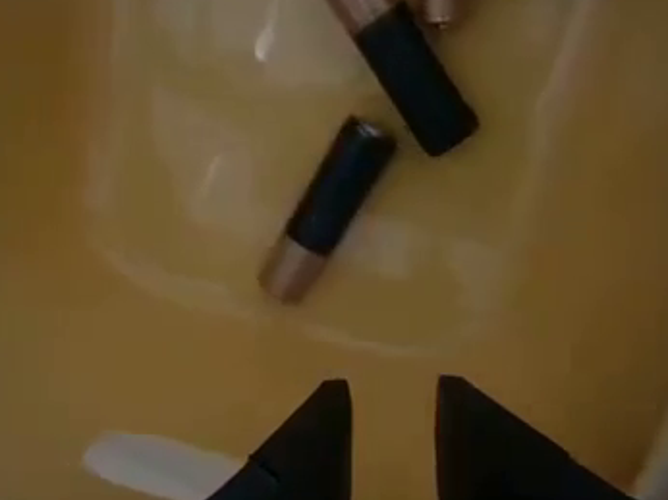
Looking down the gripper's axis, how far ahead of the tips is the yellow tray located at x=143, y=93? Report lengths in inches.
3 inches

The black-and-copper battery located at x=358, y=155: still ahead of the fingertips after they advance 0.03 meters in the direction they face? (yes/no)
yes

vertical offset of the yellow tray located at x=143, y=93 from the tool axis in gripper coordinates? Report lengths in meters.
up: 0.05 meters

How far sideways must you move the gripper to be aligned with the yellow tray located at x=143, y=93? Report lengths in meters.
left: 0.06 meters

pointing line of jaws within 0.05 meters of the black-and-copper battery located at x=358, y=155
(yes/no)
yes

